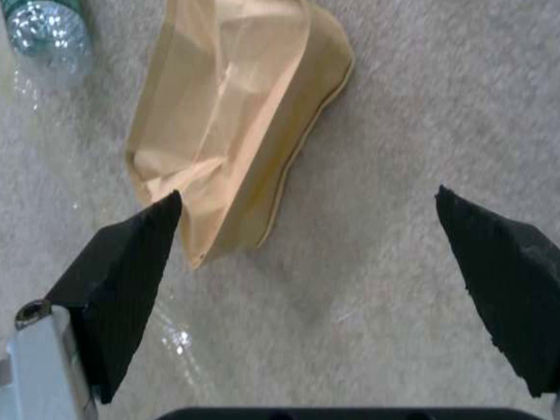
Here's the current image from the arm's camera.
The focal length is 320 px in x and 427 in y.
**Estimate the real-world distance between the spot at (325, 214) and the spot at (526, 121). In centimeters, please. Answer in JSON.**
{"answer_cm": 13.5}

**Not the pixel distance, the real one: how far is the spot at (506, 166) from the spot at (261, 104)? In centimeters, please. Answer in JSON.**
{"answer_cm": 15.5}

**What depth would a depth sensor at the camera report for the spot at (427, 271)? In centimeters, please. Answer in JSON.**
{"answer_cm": 21.5}

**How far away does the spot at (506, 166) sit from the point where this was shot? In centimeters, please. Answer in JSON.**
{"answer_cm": 19.2}

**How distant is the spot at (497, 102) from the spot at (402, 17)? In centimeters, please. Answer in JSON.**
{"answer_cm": 7.3}

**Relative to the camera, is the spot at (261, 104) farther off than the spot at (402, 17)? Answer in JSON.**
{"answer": false}

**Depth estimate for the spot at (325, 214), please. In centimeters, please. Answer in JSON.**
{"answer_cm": 24.0}

